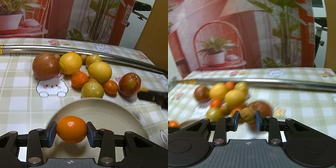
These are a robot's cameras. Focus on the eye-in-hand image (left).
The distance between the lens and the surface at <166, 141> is 0.238 metres.
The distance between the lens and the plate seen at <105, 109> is 0.240 metres.
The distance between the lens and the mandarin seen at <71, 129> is 0.123 metres.
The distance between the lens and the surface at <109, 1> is 0.589 metres.
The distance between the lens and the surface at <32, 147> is 0.067 metres.
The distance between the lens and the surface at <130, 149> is 0.069 metres.
